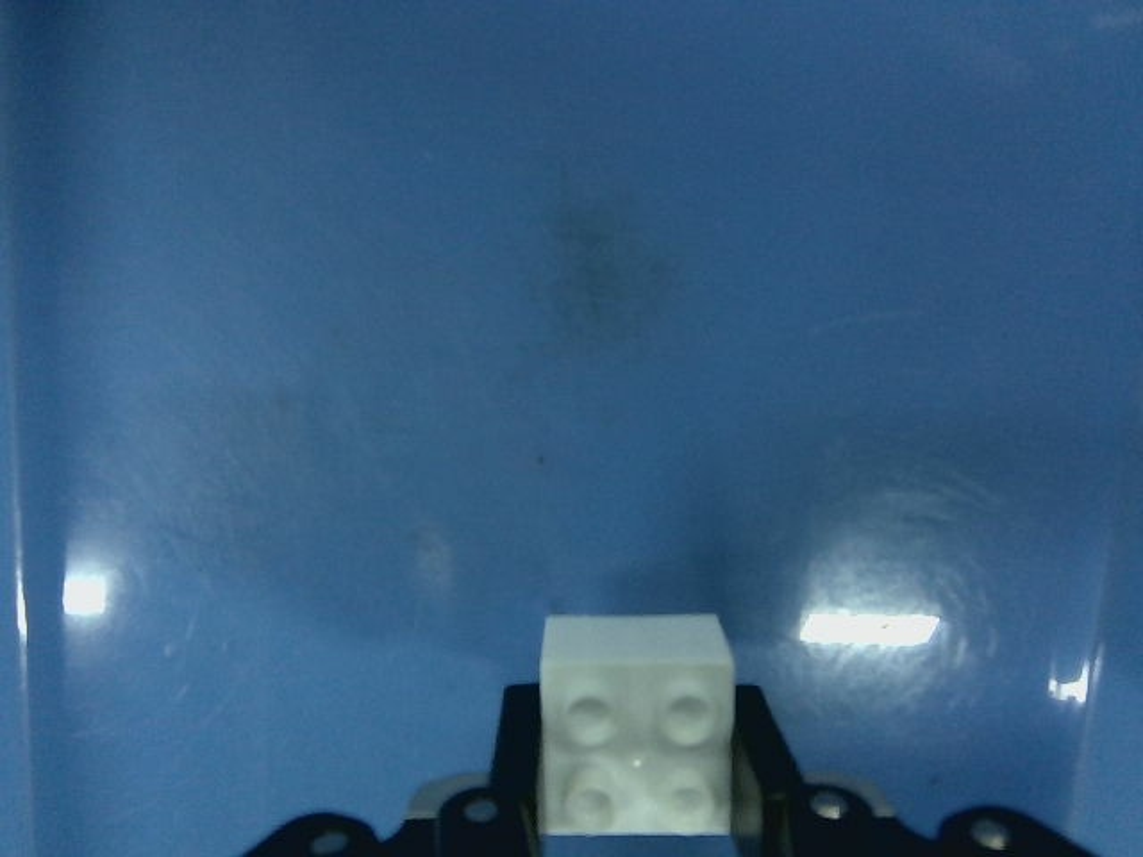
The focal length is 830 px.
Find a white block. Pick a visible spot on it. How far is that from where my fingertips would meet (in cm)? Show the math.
Where the fingertips would meet: pixel (640, 728), depth ~ 16.0 cm
White block: pixel (636, 688), depth ~ 13.4 cm
Forward = object depth - fingertip depth = 13.4 - 16.0 = -2.6 cm
Right of the fingertips ~ -0.3 cm
Down from the fingertips ~ -1.6 cm
Total distance = sqrt(forward**2 + right**2 + down**2) = sqrt((-2.6)**2 + (-0.3)**2 + (-1.6)**2) = 3.1 cm
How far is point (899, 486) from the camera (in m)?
0.16
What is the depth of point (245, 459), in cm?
16.6
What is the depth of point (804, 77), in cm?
15.2
